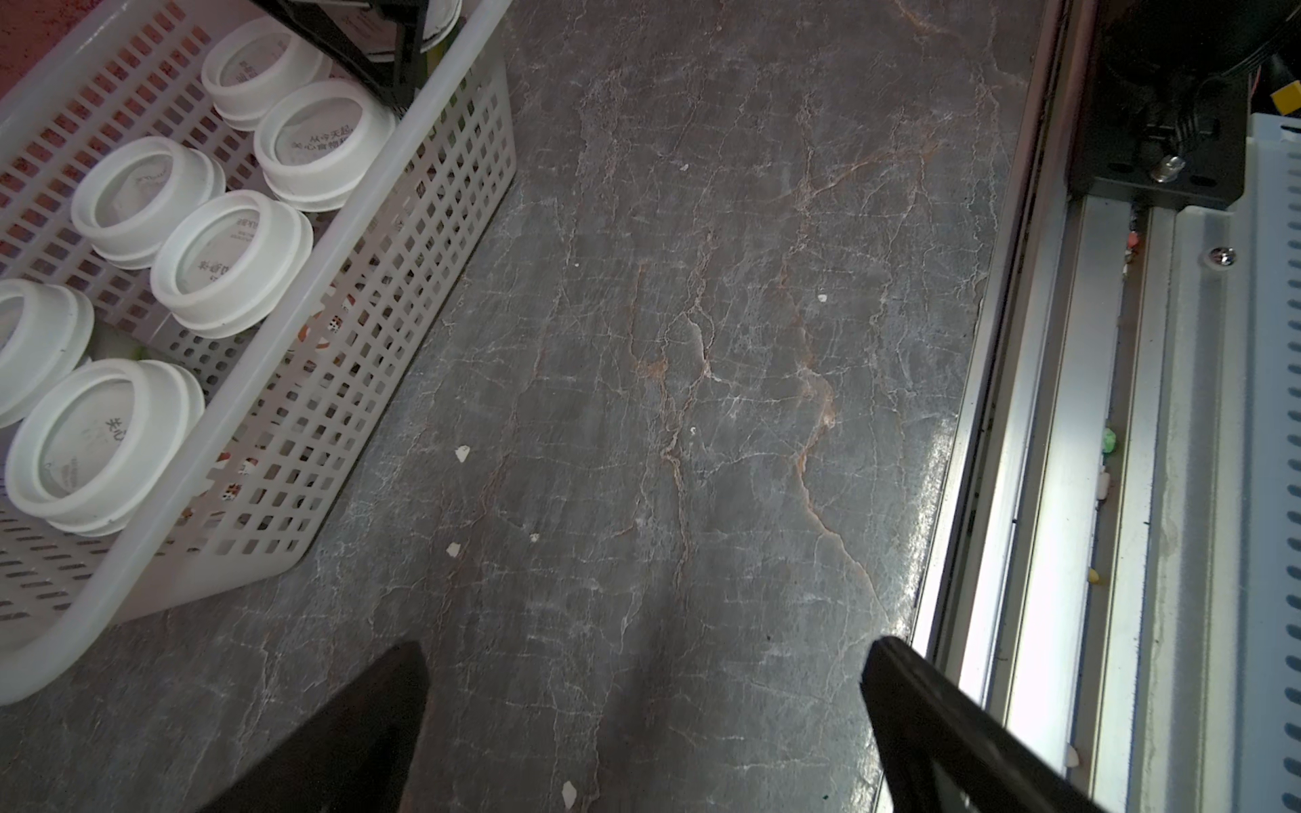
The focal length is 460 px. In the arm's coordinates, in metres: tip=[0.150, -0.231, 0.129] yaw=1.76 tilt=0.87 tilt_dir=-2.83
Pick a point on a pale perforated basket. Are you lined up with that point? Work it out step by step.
Pale perforated basket: pixel (300, 379)
Spot straight below the gripper: (687, 631)
Offset right in the image ≈ -0.151 m
Offset up in the image ≈ 0.092 m
Image right, in the arm's axes = (cos(yaw), sin(yaw)) = (cos(1.76), sin(1.76)) = (-0.188, 0.982)
Image up, in the arm's axes = (-sin(yaw), cos(yaw)) = (-0.982, -0.188)
Move = offset right × image right + offset up × image up = -0.151 × (-0.188, 0.982) + 0.092 × (-0.982, -0.188) = (-0.062, -0.166) m
New position = tip + move = (0.150, -0.231) + (-0.062, -0.166) = (0.088, -0.397) m
Distance to move = √((-0.062)² + (-0.166)²) = 0.177 m
Lined up (within 0.02 m)? 0.177 ≥ 0.02, so no
